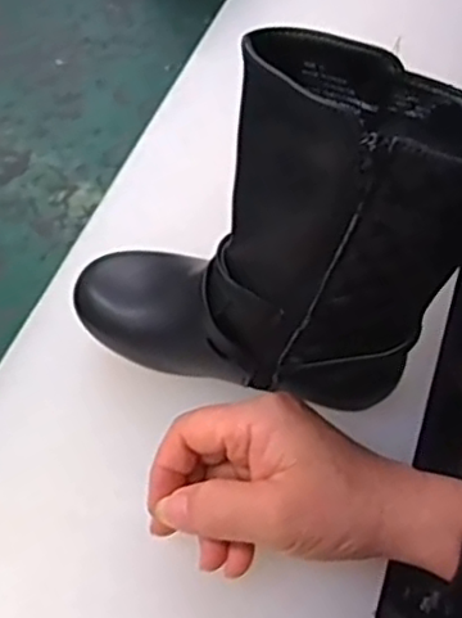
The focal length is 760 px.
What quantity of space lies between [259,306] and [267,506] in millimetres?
91

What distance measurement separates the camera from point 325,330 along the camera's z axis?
0.370 m

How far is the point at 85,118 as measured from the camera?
640mm

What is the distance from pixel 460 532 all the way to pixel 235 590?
0.363ft

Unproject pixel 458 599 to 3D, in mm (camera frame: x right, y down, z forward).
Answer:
(109, 136, 369)

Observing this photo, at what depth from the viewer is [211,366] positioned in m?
0.412

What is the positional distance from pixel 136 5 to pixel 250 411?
0.498 m

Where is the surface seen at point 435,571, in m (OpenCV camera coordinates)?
(0.095, 0.119, 0.360)

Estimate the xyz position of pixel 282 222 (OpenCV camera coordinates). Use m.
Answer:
(0.023, -0.038, 0.329)

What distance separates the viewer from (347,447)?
0.359 m

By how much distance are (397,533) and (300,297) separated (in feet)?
0.372

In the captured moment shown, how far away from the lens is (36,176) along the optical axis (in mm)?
610

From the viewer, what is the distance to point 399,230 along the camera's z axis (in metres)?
0.305

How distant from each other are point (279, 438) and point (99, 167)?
0.332m

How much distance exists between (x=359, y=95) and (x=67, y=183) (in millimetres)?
347

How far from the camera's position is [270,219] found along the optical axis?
333 mm

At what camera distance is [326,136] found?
280 mm

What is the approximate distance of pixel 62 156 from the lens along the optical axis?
0.620m
